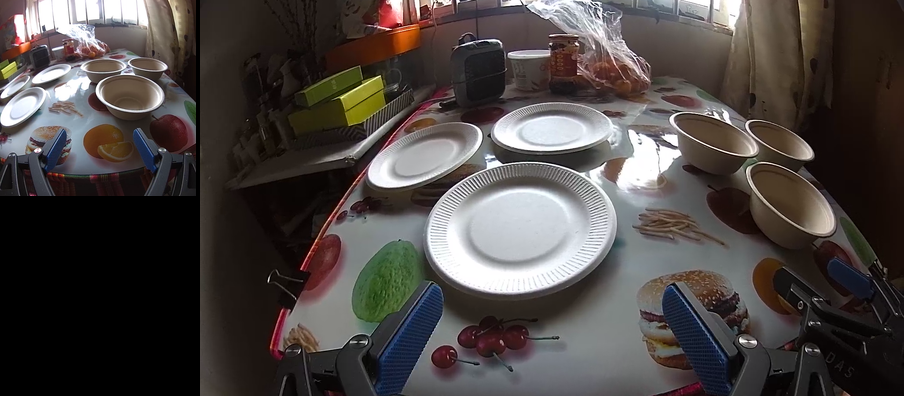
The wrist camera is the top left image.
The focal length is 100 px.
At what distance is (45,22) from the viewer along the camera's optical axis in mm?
624

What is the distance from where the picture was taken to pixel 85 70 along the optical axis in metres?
0.253

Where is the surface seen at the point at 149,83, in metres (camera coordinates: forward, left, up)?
(0.199, -0.113, 0.033)

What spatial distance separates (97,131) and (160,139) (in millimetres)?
111

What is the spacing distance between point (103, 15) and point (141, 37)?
36.6 cm

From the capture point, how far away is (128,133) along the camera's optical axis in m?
0.155

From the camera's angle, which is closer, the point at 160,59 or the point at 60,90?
the point at 60,90

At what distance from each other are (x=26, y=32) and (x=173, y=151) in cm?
116.9

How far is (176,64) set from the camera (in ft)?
1.698

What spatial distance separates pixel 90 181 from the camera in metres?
0.102

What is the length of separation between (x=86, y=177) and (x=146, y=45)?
0.895 metres

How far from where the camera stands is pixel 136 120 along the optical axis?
175 millimetres

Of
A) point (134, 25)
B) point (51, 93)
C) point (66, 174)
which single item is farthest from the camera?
point (134, 25)

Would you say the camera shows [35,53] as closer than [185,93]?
No

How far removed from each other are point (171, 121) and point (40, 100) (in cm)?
31.8

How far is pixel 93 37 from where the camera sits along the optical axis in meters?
0.566

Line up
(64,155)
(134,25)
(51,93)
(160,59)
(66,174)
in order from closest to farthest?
(66,174)
(64,155)
(51,93)
(160,59)
(134,25)

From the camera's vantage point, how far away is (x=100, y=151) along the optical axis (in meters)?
0.134

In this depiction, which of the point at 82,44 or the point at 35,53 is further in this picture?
the point at 82,44

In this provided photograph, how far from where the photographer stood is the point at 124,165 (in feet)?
0.371

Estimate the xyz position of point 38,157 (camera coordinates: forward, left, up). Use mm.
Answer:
(59, 47, -46)

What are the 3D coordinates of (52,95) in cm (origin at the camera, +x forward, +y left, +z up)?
(26.9, 13.0, 0.9)

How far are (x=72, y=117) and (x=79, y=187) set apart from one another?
132 mm
